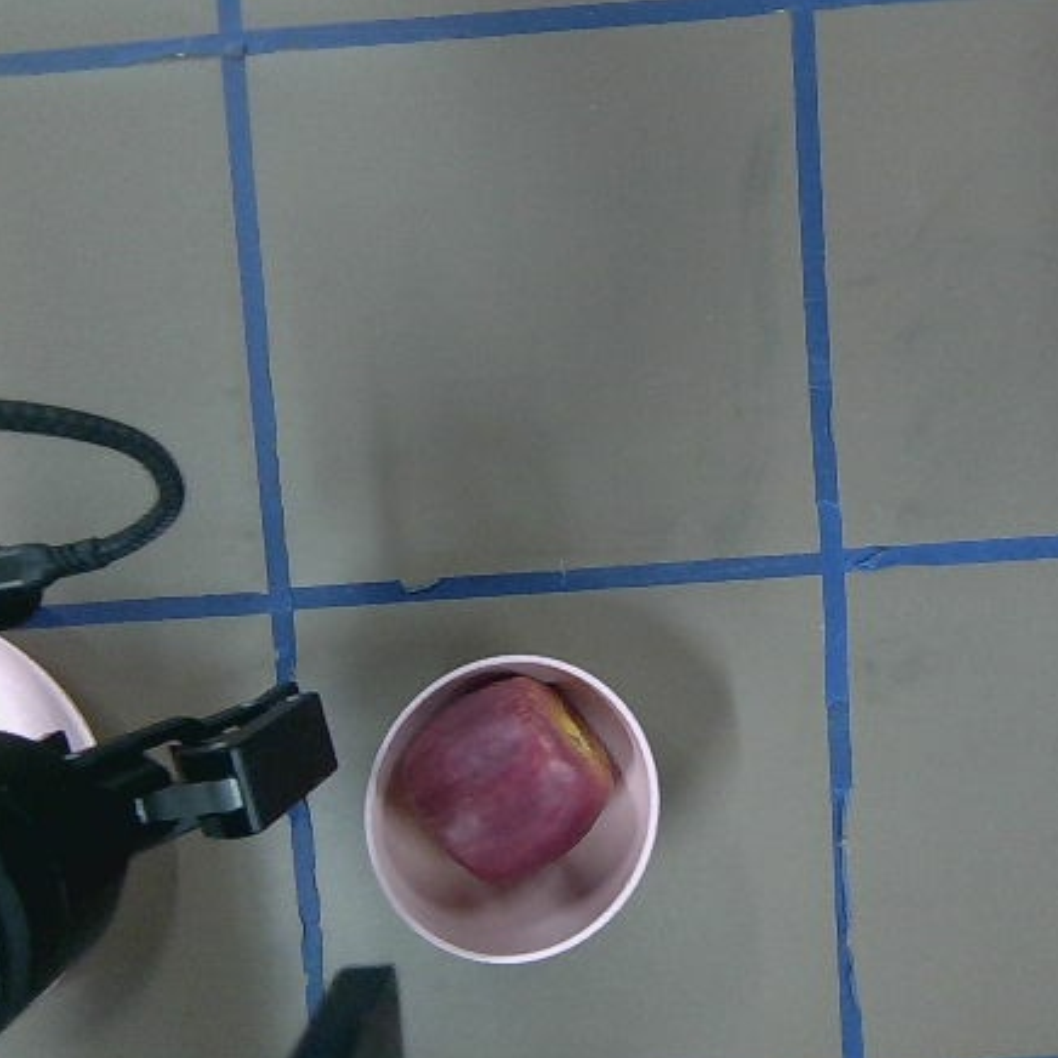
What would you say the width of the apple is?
Roughly 7.5 centimeters.
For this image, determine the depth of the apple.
Roughly 43.4 centimeters.
